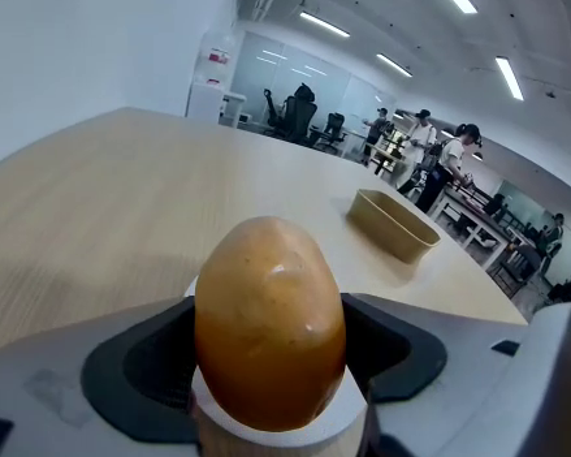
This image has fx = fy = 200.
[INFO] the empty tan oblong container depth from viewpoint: 28.7 cm
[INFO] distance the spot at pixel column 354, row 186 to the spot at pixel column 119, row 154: 54.3 cm
